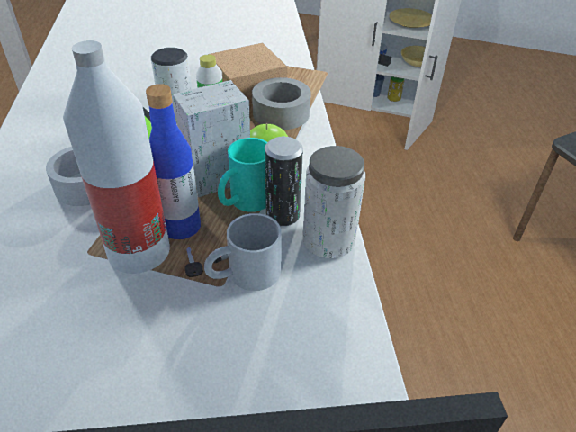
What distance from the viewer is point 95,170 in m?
0.610

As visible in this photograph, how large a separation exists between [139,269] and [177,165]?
0.157m

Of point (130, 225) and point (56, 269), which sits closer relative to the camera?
point (130, 225)

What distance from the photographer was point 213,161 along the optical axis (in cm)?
82.0

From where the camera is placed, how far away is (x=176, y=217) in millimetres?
752

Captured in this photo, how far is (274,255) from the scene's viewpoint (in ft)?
2.243

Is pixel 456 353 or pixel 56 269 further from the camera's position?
pixel 456 353

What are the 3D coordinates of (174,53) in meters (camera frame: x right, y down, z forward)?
(-0.205, -0.292, 0.950)

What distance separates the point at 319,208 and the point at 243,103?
207mm

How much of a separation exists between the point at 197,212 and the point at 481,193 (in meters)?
1.781

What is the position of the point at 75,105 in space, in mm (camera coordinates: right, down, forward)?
(-230, -119, 571)

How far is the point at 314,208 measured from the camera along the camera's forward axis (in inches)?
27.64

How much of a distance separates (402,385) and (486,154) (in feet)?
6.841

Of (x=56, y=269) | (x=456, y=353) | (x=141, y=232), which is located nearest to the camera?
(x=141, y=232)

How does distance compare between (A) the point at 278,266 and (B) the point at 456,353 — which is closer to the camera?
(A) the point at 278,266

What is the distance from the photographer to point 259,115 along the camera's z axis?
3.262ft

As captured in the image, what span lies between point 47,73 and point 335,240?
78.7cm

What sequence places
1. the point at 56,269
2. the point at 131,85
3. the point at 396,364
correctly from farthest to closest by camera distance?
the point at 131,85
the point at 56,269
the point at 396,364

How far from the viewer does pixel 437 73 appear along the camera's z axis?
2402mm

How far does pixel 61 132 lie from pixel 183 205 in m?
0.385

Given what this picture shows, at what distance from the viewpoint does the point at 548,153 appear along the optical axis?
249.6 cm

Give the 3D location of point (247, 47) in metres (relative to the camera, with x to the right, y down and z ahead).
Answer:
(-0.085, -0.352, 1.103)

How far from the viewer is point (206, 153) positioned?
803 mm
